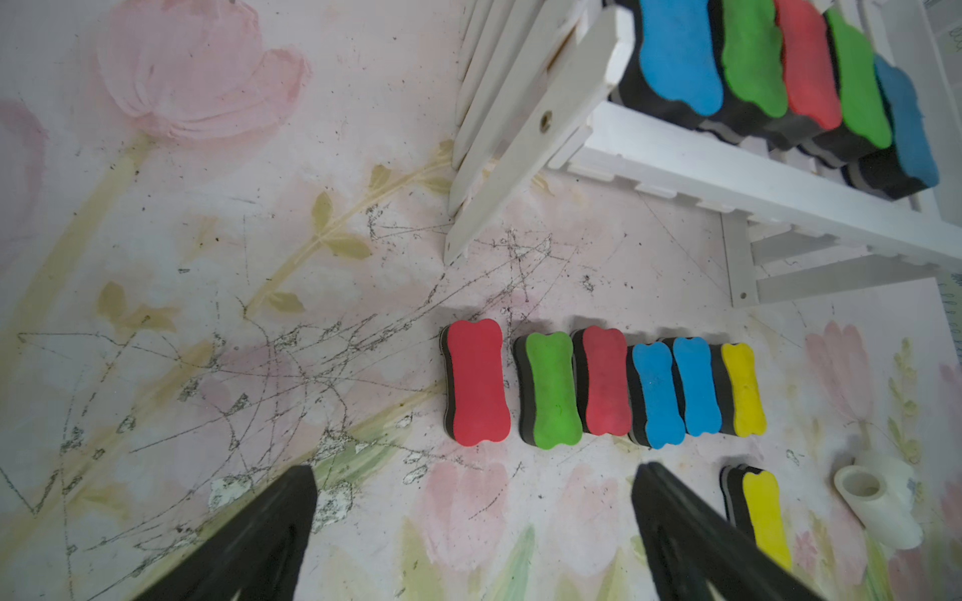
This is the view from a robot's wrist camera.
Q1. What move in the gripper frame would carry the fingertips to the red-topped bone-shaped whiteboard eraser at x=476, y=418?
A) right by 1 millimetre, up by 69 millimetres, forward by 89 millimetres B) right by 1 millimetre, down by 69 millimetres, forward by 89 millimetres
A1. B

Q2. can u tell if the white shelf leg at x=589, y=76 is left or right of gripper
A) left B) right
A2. B

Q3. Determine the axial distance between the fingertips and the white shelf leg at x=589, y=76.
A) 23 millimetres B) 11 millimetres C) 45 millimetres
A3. C

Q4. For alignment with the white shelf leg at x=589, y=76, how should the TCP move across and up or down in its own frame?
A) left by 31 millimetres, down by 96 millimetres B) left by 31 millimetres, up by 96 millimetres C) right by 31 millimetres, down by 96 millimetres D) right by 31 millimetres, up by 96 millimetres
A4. D

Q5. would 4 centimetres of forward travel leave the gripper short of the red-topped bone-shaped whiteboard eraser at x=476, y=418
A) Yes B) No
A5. A

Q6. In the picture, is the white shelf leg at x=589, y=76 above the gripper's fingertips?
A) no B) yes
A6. B

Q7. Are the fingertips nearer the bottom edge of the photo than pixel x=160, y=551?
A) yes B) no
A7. B

